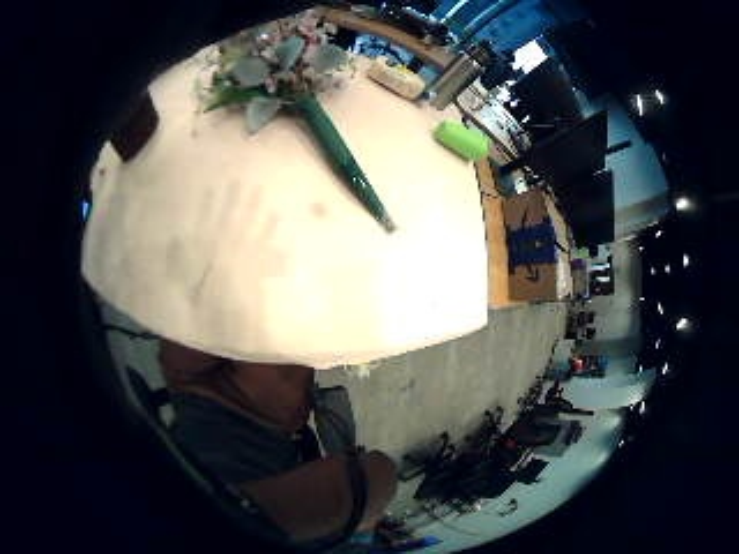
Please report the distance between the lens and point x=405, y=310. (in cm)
About 24cm.

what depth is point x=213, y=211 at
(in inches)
About 6in.

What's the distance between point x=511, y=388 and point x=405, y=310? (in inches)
About 94in.

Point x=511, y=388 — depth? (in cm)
About 133cm.

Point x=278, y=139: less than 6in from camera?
No.

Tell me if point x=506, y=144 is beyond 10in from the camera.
Yes.

